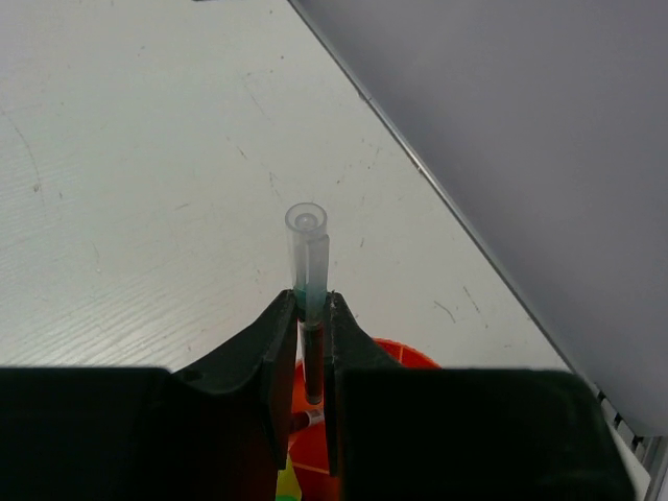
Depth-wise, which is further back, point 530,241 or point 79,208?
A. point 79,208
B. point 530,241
B
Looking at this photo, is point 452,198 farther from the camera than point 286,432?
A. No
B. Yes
B
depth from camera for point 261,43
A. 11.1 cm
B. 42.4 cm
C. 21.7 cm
B
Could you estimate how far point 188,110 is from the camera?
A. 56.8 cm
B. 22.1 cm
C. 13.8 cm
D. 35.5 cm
D
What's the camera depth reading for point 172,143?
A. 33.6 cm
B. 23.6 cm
A
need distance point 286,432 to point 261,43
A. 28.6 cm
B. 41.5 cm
B
